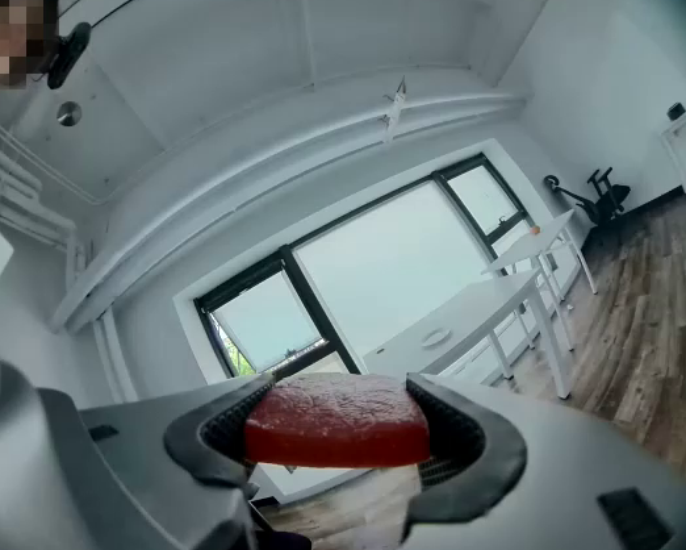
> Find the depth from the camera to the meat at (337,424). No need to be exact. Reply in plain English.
The meat at (337,424) sits 6 cm from the camera.
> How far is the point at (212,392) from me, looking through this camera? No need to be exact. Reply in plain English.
Measured from the camera, the point at (212,392) is 7 cm away.
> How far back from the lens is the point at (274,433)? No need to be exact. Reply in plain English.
The z-distance from the camera to the point at (274,433) is 6 cm.
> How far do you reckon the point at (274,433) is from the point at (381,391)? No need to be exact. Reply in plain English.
The point at (274,433) and the point at (381,391) are 5 cm apart.
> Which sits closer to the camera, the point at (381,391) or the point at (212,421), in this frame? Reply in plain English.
For the point at (381,391) versus the point at (212,421), closer to the camera is the point at (212,421).
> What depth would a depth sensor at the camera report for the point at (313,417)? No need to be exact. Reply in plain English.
Along the camera's viewing axis, the point at (313,417) is 7 cm out.
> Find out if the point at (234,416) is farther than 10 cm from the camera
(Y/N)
N
